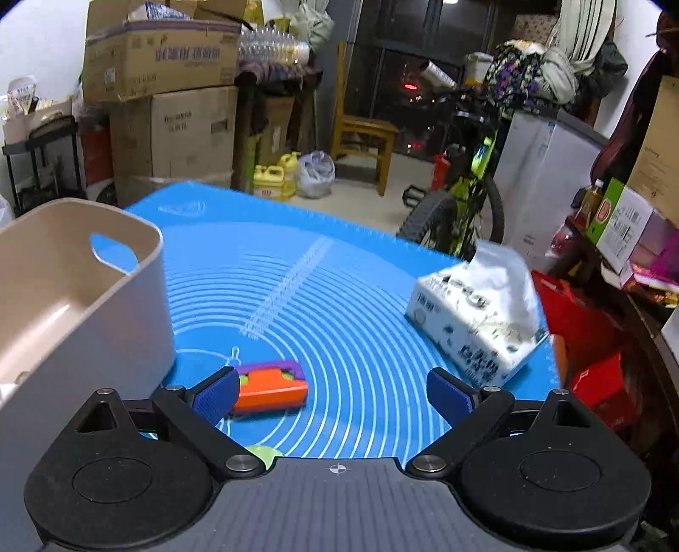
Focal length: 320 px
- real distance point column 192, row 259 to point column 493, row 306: 35.2 cm
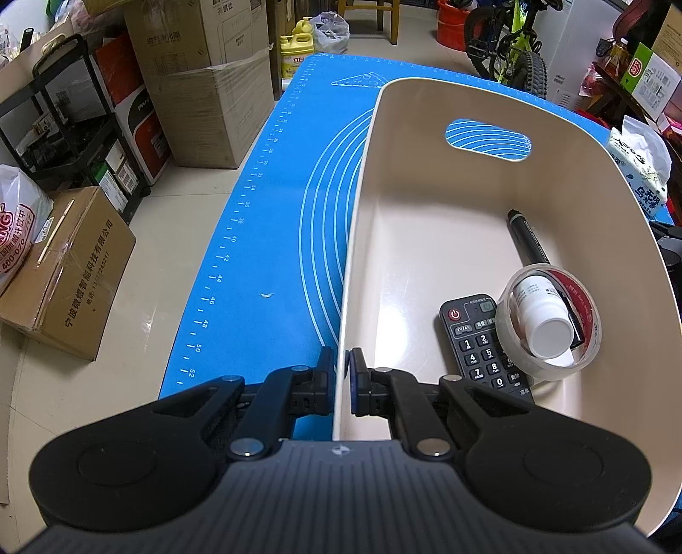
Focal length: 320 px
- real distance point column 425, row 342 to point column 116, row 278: 85.5 cm
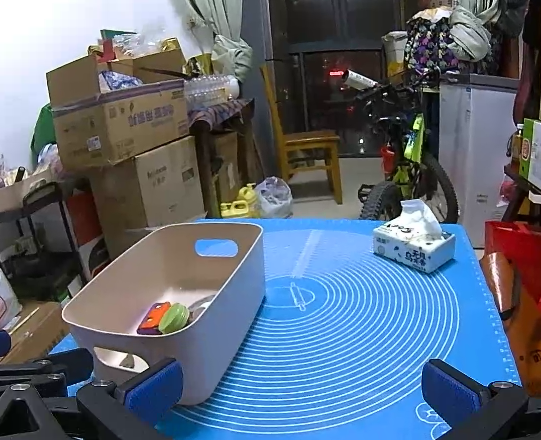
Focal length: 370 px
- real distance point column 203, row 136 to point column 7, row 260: 95.5 cm
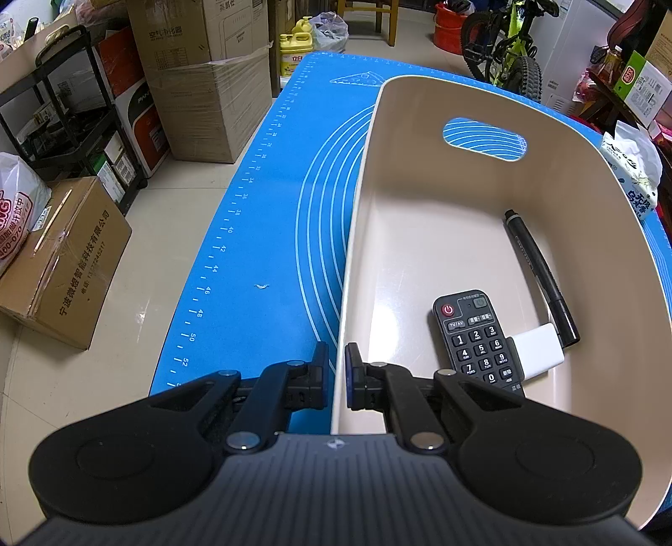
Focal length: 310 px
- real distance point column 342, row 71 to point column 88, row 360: 88.1 cm
